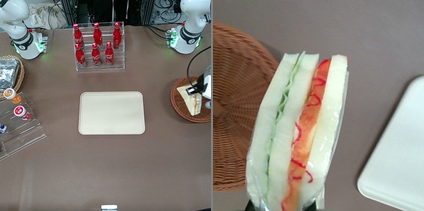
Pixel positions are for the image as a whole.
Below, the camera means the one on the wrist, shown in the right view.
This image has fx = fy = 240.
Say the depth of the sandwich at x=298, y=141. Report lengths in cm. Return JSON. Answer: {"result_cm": 13.9}
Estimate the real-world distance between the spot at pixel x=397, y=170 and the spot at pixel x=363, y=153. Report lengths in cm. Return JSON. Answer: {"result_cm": 8.1}
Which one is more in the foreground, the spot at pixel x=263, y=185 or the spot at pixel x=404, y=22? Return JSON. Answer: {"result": "spot at pixel x=263, y=185"}
